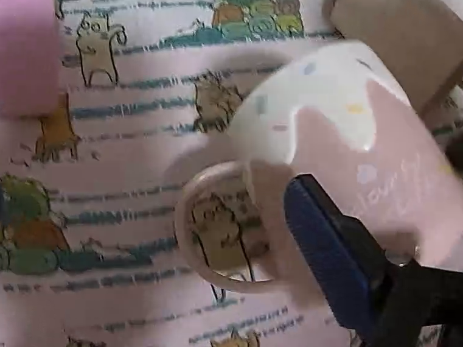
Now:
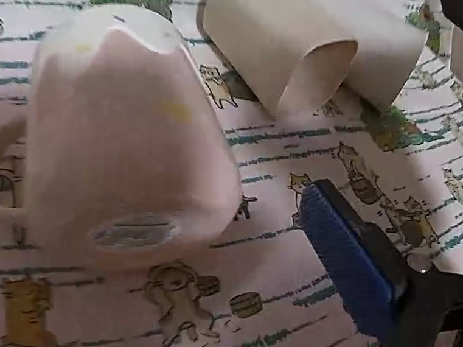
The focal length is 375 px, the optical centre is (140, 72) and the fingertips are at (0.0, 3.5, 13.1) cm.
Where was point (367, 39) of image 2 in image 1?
out of view
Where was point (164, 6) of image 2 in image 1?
out of view
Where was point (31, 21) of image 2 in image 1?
[159, 26]
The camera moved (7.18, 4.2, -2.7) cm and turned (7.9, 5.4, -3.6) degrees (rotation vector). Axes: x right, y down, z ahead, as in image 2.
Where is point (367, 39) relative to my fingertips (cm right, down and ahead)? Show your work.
In image 1: out of view, so can't triangulate
Depth by eye ≈ 25.1 cm
Right of the camera ≈ 17.6 cm
Down from the camera ≈ -2.6 cm
From the fingertips = (right, down, depth) − fingertips = (17.6, -2.6, 25.1) − (0.0, 3.5, 13.1) = (17.6, -6.1, 12.0) cm
Between the fingers? no
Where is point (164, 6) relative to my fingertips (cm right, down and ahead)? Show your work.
In image 1: out of view, so can't triangulate
Depth by eye ≈ 30.0 cm
Right of the camera = (x − centre x) × depth / focal length = (164 − 140) × 30.0 / 375 = 1.9 cm
Down from the camera = (y − centre y) × depth / focal length = (6 − 72) × 30.0 / 375 = -5.3 cm
From the fingertips = (right, down, depth) − fingertips = (1.9, -5.3, 30.0) − (0.0, 3.5, 13.1) = (1.9, -8.8, 16.9) cm
Between the fingers? no
